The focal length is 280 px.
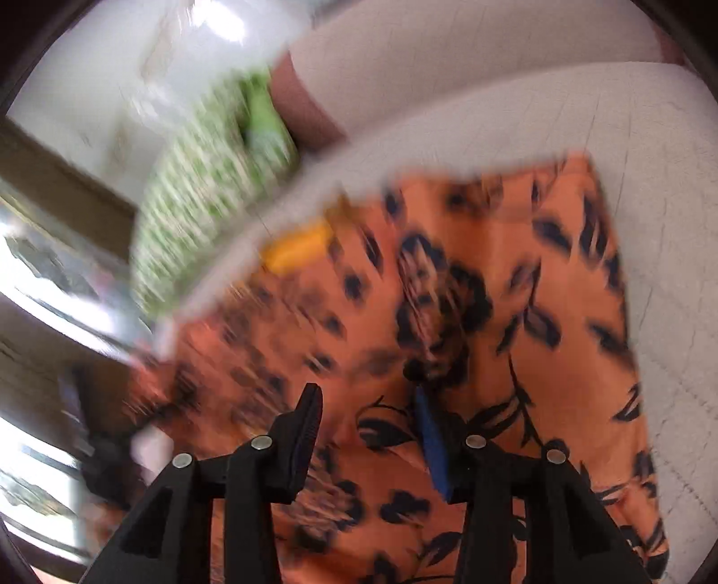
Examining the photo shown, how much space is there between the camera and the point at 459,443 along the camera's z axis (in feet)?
0.247

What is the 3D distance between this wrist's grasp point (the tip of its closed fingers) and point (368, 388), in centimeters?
2.3

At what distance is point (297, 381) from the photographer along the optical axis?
0.580ft

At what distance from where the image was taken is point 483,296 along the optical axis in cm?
13.5

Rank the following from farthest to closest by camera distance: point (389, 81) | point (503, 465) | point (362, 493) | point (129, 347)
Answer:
point (129, 347)
point (389, 81)
point (362, 493)
point (503, 465)

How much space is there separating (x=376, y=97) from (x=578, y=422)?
439 millimetres

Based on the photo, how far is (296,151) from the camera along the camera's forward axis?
388 mm

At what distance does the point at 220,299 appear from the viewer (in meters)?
0.282

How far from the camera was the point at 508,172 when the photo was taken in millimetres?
157

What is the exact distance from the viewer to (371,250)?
177 millimetres

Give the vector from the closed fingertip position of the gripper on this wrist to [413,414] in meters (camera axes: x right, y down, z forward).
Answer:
(0.024, 0.014, 0.004)

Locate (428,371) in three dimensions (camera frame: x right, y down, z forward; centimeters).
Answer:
(3.4, 2.8, 13.7)

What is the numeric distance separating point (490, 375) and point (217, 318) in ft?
0.862

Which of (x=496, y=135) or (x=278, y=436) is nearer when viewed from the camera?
(x=278, y=436)

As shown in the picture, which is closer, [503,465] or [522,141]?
[503,465]

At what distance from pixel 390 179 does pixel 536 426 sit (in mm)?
238

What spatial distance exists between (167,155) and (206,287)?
0.311 meters

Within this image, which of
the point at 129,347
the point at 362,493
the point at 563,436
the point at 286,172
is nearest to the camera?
the point at 563,436

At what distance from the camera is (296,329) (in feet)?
0.640

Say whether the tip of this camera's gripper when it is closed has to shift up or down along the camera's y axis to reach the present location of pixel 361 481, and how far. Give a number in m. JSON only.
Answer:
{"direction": "down", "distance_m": 0.055}

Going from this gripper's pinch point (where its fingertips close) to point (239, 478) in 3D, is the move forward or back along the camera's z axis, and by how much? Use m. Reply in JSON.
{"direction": "back", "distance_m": 0.069}

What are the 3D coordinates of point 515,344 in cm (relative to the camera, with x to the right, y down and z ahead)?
(7.2, 1.3, 11.6)

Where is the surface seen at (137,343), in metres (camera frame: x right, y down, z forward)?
(-0.865, 0.103, 0.788)

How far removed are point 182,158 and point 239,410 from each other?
434 millimetres

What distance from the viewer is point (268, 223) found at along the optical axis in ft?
1.246

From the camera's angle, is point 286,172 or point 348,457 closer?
point 348,457

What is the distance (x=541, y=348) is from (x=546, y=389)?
0.019 metres
